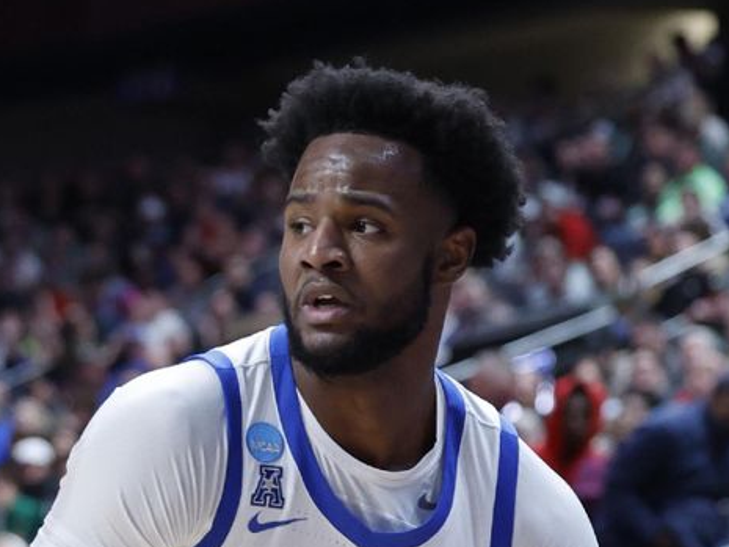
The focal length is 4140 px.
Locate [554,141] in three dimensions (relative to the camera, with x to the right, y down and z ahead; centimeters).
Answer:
(152, -106, 3326)

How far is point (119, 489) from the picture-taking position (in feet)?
21.4

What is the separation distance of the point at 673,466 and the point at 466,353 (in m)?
8.19

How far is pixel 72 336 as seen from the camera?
32.1 meters

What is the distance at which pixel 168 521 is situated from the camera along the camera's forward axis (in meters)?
6.59

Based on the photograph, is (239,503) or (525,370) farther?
(525,370)

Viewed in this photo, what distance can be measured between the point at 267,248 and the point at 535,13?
442 inches

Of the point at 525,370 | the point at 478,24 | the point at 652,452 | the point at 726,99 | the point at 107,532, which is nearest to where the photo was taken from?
the point at 107,532

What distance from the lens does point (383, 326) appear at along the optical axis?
22.3ft

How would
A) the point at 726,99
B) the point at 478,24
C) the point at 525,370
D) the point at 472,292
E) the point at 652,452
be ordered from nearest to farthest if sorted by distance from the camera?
the point at 652,452
the point at 525,370
the point at 472,292
the point at 726,99
the point at 478,24

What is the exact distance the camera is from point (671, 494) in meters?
16.2

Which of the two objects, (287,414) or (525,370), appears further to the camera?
(525,370)

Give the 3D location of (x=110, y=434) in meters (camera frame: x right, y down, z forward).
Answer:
(-0.41, 0.26, 6.62)

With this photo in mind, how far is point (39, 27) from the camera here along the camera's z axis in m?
45.1

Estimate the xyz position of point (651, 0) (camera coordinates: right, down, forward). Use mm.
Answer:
(2835, -2697, 41049)

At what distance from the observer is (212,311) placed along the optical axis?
29.5 metres

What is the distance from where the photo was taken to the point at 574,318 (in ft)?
78.7

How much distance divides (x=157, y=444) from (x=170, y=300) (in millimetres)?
26640

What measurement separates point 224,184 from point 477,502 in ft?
99.5

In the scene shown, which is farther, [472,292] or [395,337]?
[472,292]

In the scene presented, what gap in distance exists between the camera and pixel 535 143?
33.4m

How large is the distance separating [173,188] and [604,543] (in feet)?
75.2

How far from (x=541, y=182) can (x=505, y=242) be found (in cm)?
2250
